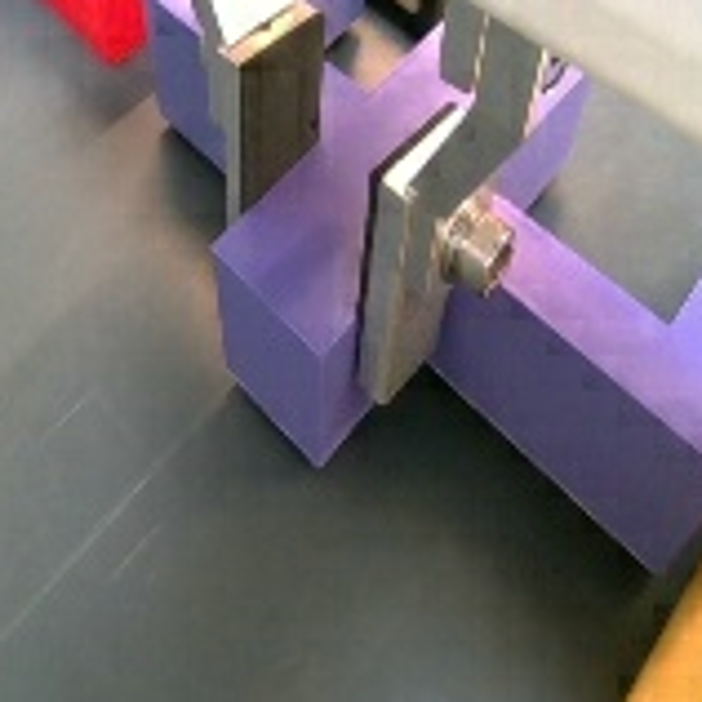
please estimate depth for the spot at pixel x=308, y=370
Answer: 13.9 centimeters.
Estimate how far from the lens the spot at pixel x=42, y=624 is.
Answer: 13.4 centimeters.
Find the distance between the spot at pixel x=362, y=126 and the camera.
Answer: 16.4 centimeters.
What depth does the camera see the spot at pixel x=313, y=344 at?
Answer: 13.6 centimeters.
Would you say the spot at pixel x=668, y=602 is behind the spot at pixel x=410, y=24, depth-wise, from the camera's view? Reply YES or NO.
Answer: NO.
